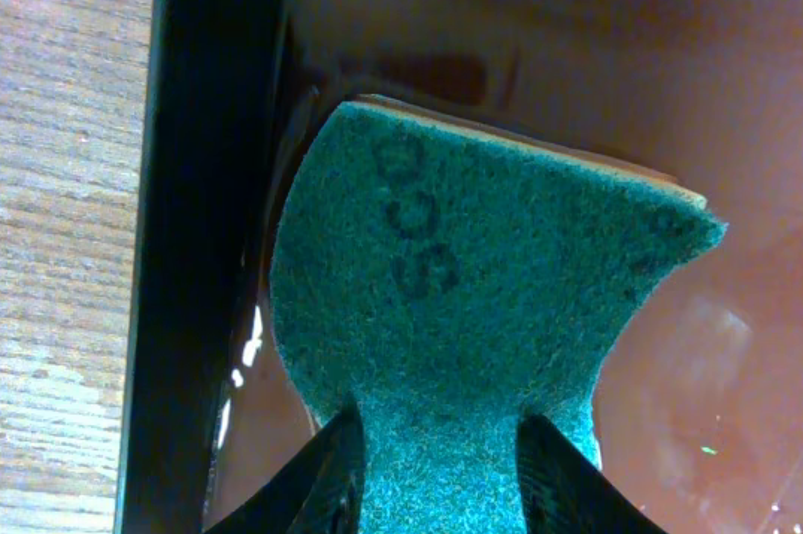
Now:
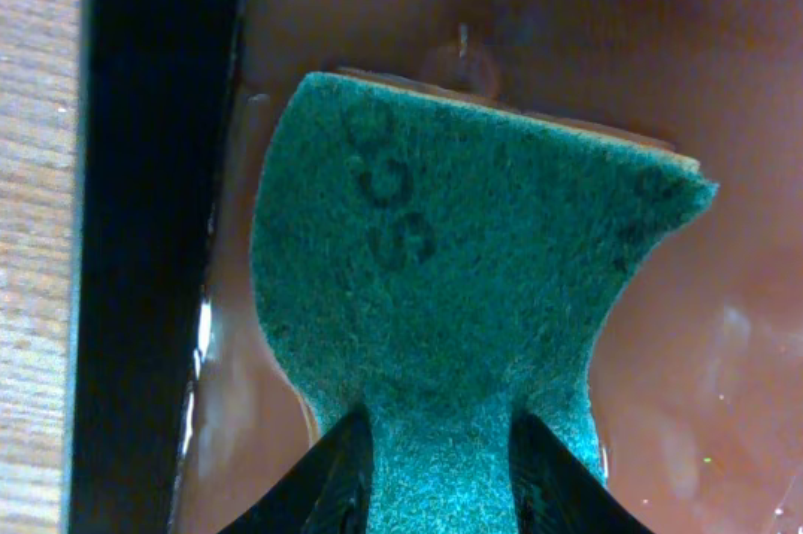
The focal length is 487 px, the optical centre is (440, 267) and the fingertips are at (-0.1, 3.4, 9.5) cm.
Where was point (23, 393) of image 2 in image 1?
[40, 421]
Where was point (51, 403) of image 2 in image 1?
[73, 431]
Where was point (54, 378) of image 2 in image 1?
[73, 405]
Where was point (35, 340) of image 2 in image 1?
[53, 369]
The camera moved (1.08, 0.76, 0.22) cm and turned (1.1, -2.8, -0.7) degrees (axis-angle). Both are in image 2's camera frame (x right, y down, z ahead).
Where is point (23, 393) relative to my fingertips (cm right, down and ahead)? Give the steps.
In image 1: (40, 421)
Lens distortion: small
With the camera's turn undone = (40, 421) rotated by (-1.1, 2.8, 0.7) degrees = (74, 421)
Shift in x = 74 − 23 = 51 px
Pixels from centre = 74 − 440 = -366 px
Depth = (focal length × move right − pixels from centre × move ahead) / shift = (487 × 1.08 − (-366) × 0.22) / 51 = (525.96 − (-80.52)) / 51 = 606.48 / 51 = 11.9 cm
Right of the camera ≈ -10.4 cm
Down from the camera ≈ 3.1 cm
From the fingertips = (right, down, depth) − fingertips = (-10.4, 3.1, 11.9) − (-0.1, 3.4, 9.5) = (-10.3, -0.3, 2.4) cm
Would closing now pinch that exact spot? no
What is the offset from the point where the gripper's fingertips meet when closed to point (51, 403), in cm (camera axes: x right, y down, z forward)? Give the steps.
In image 1: (73, 431)
Lens distortion: small
With the camera's turn undone = (73, 431) rotated by (-1.1, 2.8, 0.7) degrees = (105, 431)
Shift in x = 105 − 51 = 54 px
Pixels from centre = 105 − 440 = -335 px
Depth = (focal length × move right − pixels from centre × move ahead) / shift = (487 × 1.08 − (-335) × 0.22) / 54 = (525.96 − (-73.7)) / 54 = 599.66 / 54 = 11.1 cm
Right of the camera ≈ -9.0 cm
Down from the camera ≈ 3.2 cm
From the fingertips = (right, down, depth) − fingertips = (-9.0, 3.2, 11.1) − (-0.1, 3.4, 9.5) = (-8.9, -0.2, 1.6) cm
Would closing now pinch that exact spot? no
